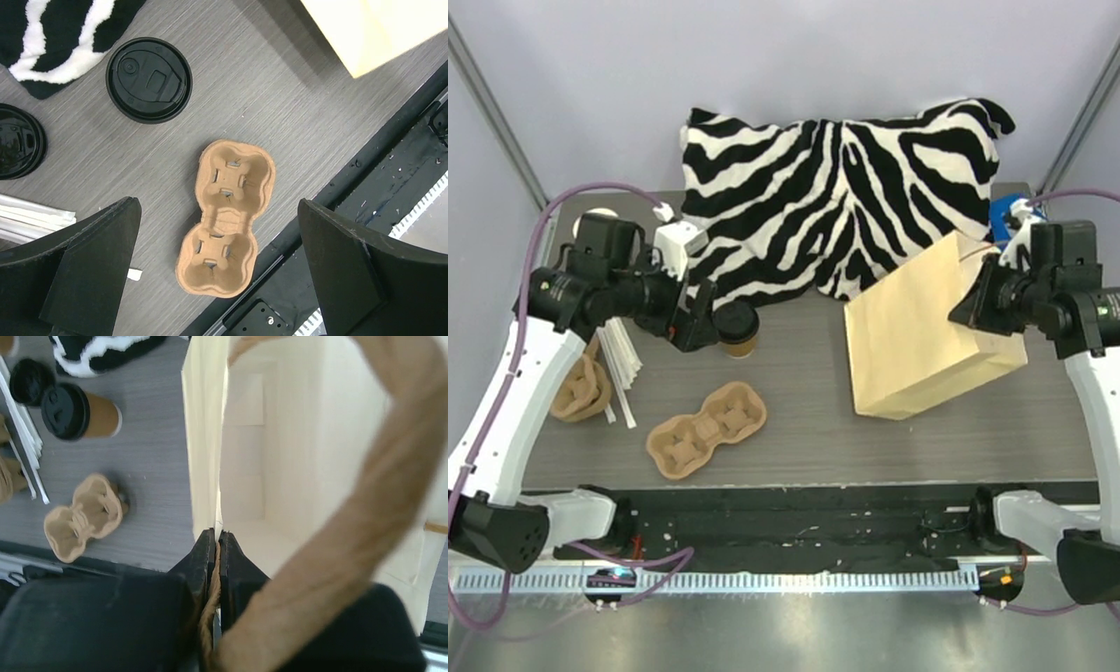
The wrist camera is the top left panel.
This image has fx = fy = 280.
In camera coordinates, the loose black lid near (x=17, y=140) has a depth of thirty-three centimetres.
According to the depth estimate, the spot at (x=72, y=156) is thirty-six centimetres from the camera.
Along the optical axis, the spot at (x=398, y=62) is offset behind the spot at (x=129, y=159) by seven centimetres.
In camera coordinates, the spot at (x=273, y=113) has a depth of forty-one centimetres.
